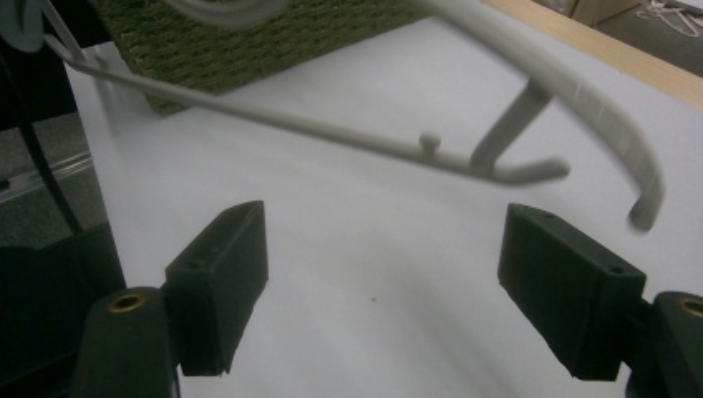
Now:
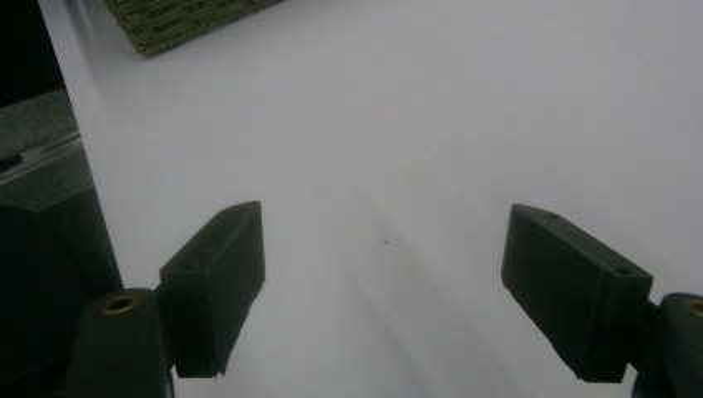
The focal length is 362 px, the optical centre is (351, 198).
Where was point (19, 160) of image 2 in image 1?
[6, 185]
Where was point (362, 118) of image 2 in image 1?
[354, 183]
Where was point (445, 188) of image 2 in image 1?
[424, 250]
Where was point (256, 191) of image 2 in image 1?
hidden
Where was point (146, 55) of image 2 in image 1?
[162, 114]
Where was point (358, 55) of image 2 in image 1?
[352, 124]
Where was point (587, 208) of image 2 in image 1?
hidden
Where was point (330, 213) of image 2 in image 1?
[325, 269]
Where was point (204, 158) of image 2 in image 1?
[214, 214]
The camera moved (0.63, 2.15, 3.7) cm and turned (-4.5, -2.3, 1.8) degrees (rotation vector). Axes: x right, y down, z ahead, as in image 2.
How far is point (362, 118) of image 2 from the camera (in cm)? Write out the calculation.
Same point in image 1: (354, 183)
Lens distortion: small
Without the rotation = (354, 183) rotated by (4.5, 2.3, -1.8) degrees = (368, 154)
Shift in y = 154 - 118 = 36 px
Pixels from centre = 154 - 198 = -44 px
Depth = (focal length * move down - pixels from centre * move ahead) / shift = (362 * 2.15 - (-44) * 3.7) / 36 = (778.3 - (-162.8)) / 36 = 941.1 / 36 = 26.1 cm
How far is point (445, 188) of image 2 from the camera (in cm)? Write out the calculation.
Same point in image 1: (424, 250)
Lens distortion: small
Without the rotation = (424, 250) rotated by (4.5, 2.3, -1.8) degrees = (440, 219)
Shift in y = 219 - 188 = 31 px
Pixels from centre = 219 - 198 = 21 px
Depth = (focal length * move down - pixels from centre * move ahead) / shift = (362 * 2.15 - 21 * 3.7) / 31 = (778.3 - 77.7) / 31 = 700.6 / 31 = 22.6 cm
